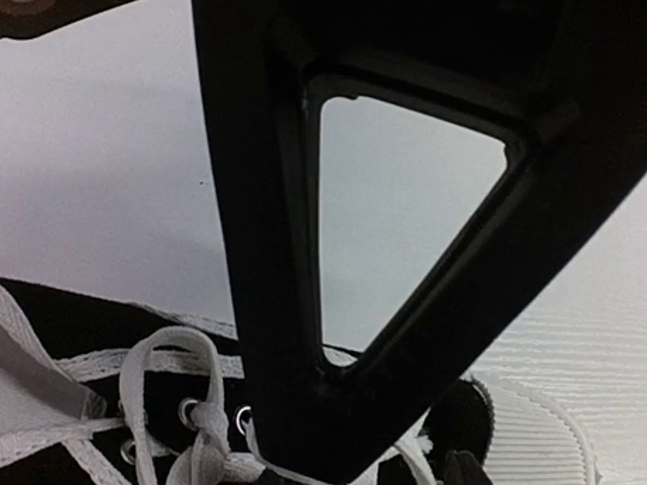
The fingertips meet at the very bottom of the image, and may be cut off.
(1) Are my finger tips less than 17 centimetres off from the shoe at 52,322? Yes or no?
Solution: Yes.
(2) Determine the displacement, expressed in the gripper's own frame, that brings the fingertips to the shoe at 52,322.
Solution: 7.7 centimetres left / 2.6 centimetres up / 1.5 centimetres forward.
